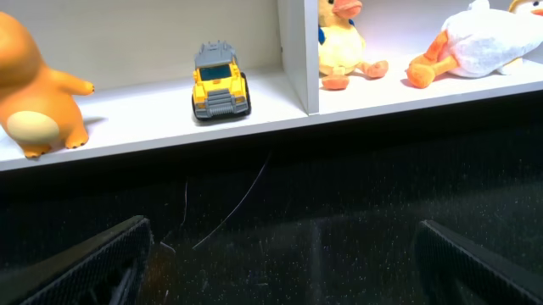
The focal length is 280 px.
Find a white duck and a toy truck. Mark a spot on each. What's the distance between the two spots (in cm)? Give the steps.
White duck: pixel (484, 39), depth ~ 30.1 cm
Toy truck: pixel (221, 98), depth ~ 28.8 cm
Difference across the image ~ 29.5 cm
Depth difference = 30.1 - 28.8 = 1.3 cm
Straight-line distance = sqrt(difference across the image**2 + depth difference**2) = sqrt(29.5**2 + 1.3**2) = 29.5 cm
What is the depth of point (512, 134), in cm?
39.4
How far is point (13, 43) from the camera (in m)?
0.238
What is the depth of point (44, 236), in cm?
32.0
